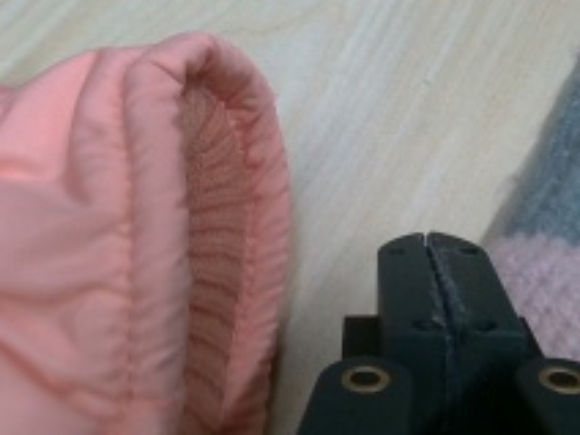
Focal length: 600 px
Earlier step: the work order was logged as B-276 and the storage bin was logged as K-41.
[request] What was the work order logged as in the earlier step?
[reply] B-276
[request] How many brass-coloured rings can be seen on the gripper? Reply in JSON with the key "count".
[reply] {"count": 2}
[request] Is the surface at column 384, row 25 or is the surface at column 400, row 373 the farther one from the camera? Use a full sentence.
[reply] Of the surface at column 384, row 25 and the surface at column 400, row 373, the one sitting further away is the surface at column 384, row 25.
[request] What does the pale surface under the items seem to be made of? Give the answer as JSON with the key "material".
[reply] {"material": "wood"}
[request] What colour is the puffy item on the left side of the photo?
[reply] Pink
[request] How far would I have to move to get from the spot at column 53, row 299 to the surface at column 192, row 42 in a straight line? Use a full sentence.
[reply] The segment joining the spot at column 53, row 299 and the surface at column 192, row 42 has a length of 1.8 inches.
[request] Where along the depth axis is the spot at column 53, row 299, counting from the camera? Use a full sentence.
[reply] The image puts the spot at column 53, row 299 at a depth of 3.4 inches.
